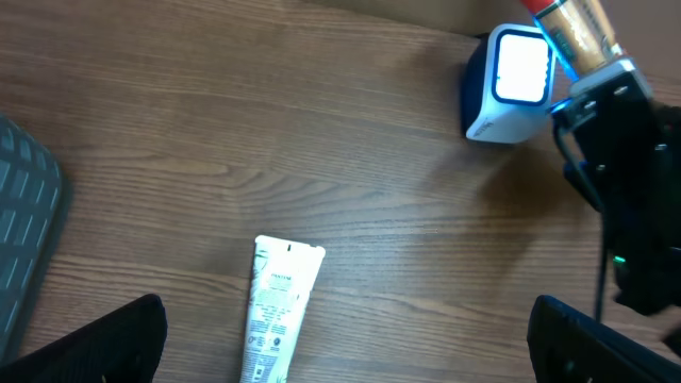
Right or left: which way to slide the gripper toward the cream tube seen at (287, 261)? Left.
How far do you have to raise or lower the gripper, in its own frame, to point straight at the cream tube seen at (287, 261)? Down: 0.156 m.
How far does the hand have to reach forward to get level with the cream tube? Approximately 0.229 m.
